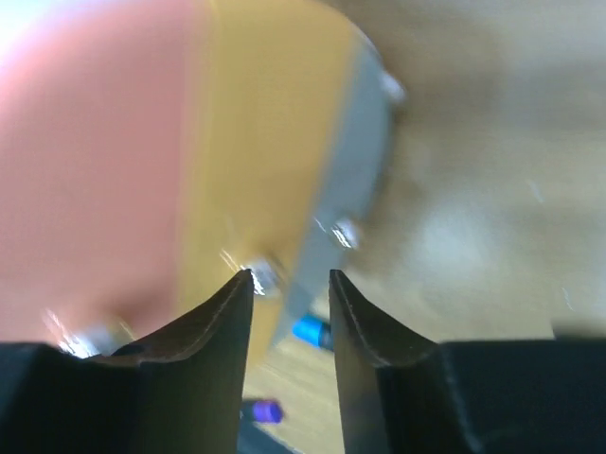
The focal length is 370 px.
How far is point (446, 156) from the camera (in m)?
0.241
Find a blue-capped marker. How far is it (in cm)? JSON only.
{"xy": [312, 330], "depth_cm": 34.4}
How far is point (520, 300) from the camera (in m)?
0.238
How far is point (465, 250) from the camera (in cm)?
25.1
